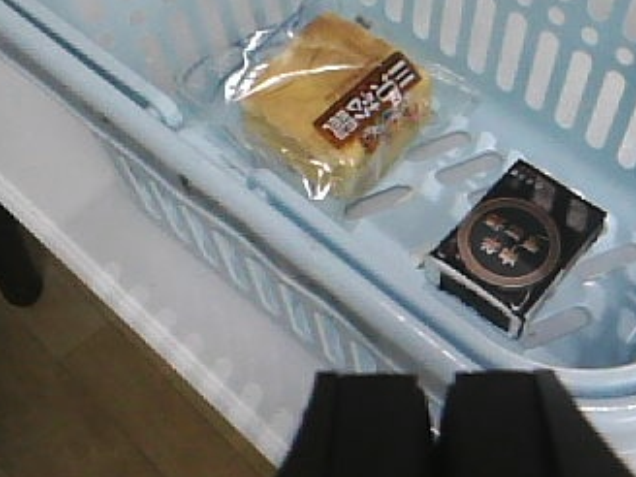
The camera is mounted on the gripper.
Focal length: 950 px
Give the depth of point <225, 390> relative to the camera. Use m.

0.449

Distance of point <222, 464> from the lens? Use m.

1.212

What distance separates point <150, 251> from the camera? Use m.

0.488

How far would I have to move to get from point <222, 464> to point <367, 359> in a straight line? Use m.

0.869

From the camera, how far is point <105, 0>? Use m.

0.422

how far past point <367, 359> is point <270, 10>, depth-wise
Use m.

0.124

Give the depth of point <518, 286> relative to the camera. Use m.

0.426

